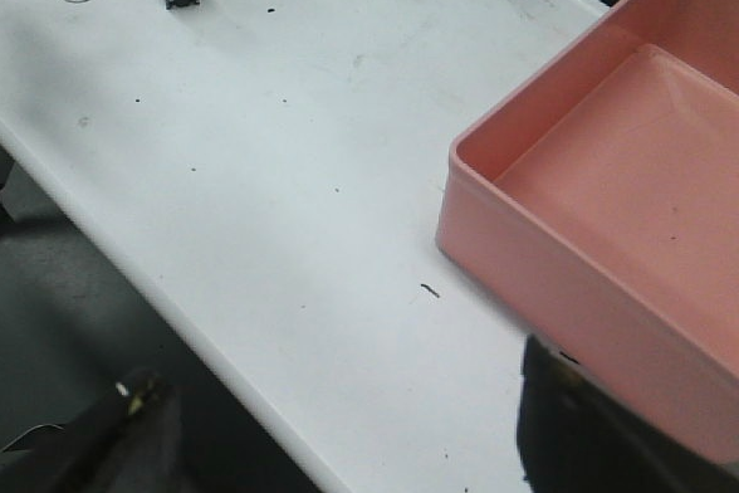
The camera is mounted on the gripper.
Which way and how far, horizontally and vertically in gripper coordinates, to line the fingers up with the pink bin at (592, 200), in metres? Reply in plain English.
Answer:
In the gripper's own frame, pointing the fingers straight at the pink bin at (592, 200) calls for a shift of 0.185 m right and 0.063 m down.
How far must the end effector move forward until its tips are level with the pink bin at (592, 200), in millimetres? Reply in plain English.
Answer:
Only counting the approach direction, the pink bin at (592, 200) is forward of the fingertip plane by 342 mm.
